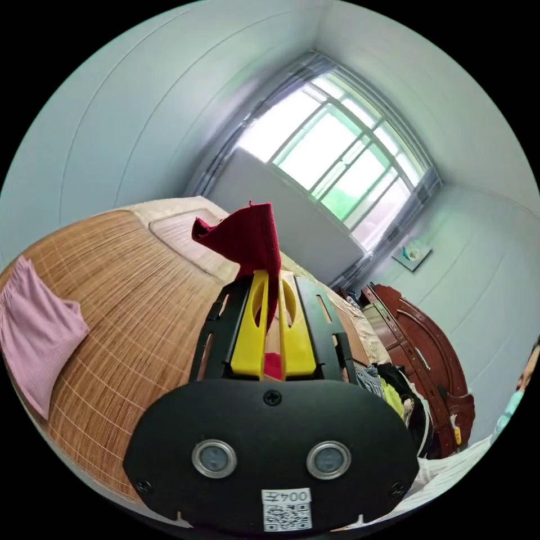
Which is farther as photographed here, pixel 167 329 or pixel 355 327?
pixel 355 327

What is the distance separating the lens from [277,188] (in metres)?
2.125

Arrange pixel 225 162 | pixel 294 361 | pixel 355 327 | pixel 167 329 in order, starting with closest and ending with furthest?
pixel 294 361 → pixel 167 329 → pixel 355 327 → pixel 225 162

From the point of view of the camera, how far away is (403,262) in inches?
80.17

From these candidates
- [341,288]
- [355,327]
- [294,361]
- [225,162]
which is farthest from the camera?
[341,288]

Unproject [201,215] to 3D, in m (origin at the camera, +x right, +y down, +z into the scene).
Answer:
(-0.500, -0.419, 1.017)

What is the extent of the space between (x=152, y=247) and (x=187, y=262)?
0.162 metres

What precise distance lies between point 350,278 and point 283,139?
2.558 metres

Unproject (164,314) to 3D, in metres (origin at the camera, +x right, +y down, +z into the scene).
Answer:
(-0.313, 0.116, 0.390)

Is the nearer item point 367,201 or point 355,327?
point 355,327

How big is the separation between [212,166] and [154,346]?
2.482 metres

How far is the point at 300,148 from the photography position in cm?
192.7

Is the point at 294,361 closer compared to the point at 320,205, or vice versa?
the point at 294,361

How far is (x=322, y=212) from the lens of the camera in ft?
7.423

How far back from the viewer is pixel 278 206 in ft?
7.332

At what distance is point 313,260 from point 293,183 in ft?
4.214

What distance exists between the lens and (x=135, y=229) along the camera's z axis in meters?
0.496

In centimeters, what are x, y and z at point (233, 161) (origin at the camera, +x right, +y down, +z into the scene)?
(-57.6, -166.5, 196.0)

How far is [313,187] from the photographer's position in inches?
86.19

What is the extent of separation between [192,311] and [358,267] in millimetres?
2771

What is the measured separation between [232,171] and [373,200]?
235.7 cm

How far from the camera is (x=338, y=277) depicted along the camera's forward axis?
277.2cm

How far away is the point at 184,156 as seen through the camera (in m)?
1.583
